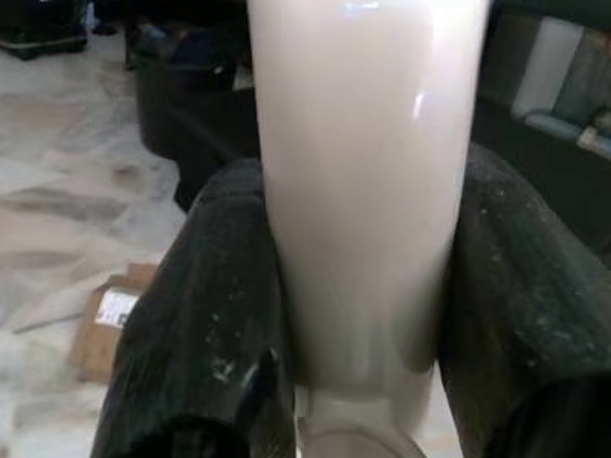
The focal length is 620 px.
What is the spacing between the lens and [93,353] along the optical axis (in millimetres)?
1047

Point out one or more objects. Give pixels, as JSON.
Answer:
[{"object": "cream dustpan handle", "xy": [364, 58]}]

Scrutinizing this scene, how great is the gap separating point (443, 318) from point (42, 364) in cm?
109.1

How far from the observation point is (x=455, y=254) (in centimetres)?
6.9

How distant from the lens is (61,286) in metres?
1.192

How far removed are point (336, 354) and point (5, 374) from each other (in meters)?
1.084

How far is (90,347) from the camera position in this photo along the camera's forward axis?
105.4 centimetres

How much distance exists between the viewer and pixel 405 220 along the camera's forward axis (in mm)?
64

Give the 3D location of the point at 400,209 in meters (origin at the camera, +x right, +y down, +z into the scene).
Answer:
(0.010, -0.002, 0.063)

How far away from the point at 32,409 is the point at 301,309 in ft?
3.382

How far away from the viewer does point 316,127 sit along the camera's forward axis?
0.060m

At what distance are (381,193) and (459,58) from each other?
15mm

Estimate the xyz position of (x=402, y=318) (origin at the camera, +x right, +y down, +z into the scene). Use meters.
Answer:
(0.011, 0.010, 0.071)

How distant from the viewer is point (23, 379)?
1008 mm

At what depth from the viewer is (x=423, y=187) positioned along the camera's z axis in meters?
0.062
